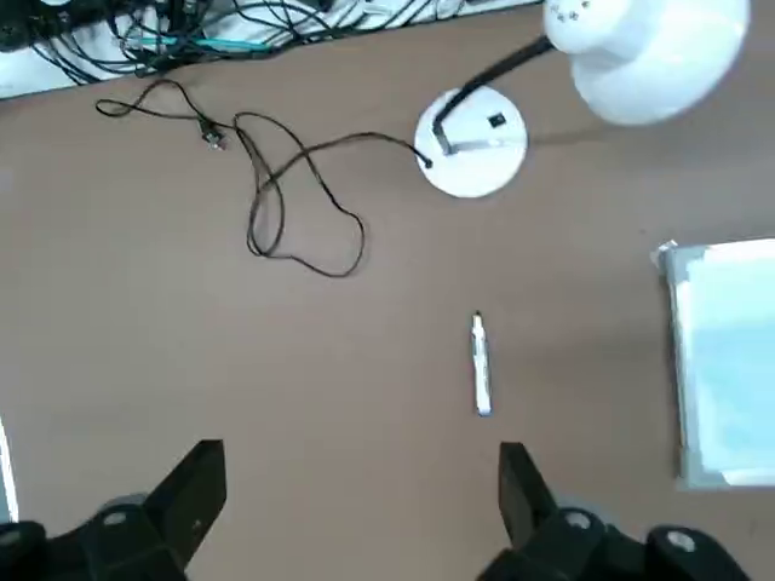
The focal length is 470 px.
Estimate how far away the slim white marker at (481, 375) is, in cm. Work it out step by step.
Actual span ≈ 13.6 cm
Opposite edges: (477, 311), (484, 416)
Span in pixels = √((484 - 477)² + (416 - 311)²) = 105 px
Distance from the camera = focal length · actual span / span in pixels = 470 · 13.6 / 105 = 60.9 cm
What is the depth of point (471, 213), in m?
0.611
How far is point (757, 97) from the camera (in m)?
0.561
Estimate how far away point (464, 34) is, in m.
0.604
